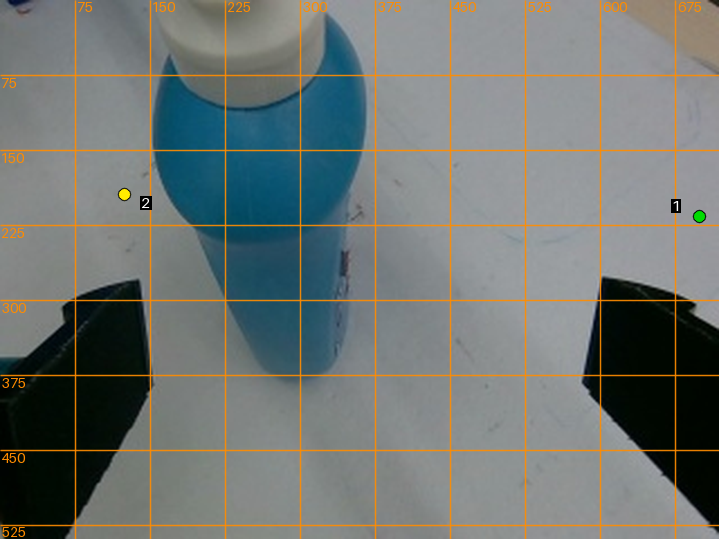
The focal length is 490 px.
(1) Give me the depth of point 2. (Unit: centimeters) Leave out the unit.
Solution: 28.5
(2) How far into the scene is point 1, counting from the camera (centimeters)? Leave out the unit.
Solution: 30.3
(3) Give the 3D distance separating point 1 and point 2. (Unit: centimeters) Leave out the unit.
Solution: 34.1
